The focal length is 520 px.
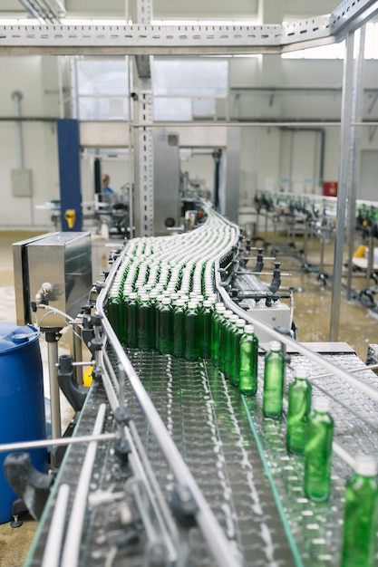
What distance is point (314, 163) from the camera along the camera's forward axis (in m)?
13.2

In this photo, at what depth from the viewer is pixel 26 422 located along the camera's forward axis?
7.52ft

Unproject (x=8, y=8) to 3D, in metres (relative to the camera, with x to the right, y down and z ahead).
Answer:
(-4.00, -6.09, 11.45)

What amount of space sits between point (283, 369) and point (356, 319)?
15.3ft

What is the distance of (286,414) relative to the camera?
1.37 meters

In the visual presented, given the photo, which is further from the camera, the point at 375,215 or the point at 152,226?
the point at 375,215

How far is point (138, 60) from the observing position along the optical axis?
10.2 ft

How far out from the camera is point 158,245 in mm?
2971

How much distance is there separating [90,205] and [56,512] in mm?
4908

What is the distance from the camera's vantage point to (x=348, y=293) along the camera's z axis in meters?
6.60

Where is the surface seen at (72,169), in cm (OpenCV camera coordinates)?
(-101, -99, 452)

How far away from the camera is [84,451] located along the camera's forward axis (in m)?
1.17

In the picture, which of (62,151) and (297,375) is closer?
(297,375)

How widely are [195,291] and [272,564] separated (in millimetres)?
1133

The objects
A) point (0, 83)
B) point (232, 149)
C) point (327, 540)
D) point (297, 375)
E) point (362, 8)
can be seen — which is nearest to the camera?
point (327, 540)

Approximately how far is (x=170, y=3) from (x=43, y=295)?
36.2ft

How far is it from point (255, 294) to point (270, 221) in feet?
40.4

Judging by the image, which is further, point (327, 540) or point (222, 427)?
point (222, 427)

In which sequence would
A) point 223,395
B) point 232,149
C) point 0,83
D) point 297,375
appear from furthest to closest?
point 0,83, point 232,149, point 223,395, point 297,375

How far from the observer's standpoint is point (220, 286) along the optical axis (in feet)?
6.35

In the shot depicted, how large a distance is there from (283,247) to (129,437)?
9.61m

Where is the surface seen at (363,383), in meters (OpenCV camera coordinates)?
(0.36, 0.21, 1.06)

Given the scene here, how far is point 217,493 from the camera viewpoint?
41.6 inches
